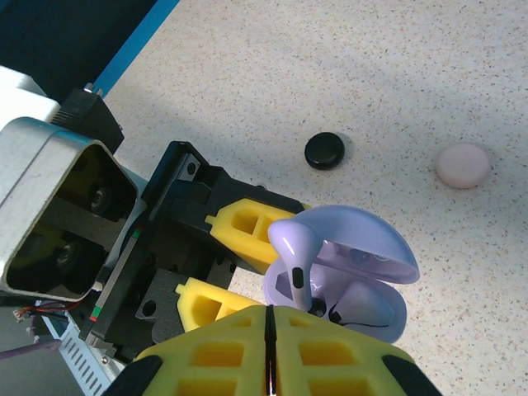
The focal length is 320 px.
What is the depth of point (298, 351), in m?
0.065
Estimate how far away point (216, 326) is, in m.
0.075
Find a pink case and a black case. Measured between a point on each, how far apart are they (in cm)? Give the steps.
Pink case: at (463, 165), depth ~ 32.8 cm
Black case: at (324, 151), depth ~ 39.0 cm
Offset across the image ~ 13.3 cm
Depth offset = 39.0 - 32.8 = 6.2 cm
Straight-line distance = sqrt(offset across the image**2 + depth offset**2) = sqrt(13.3**2 + 6.2**2) = 14.7 cm
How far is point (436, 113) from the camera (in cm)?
37.4
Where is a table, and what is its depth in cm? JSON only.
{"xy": [396, 74], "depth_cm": 40.8}
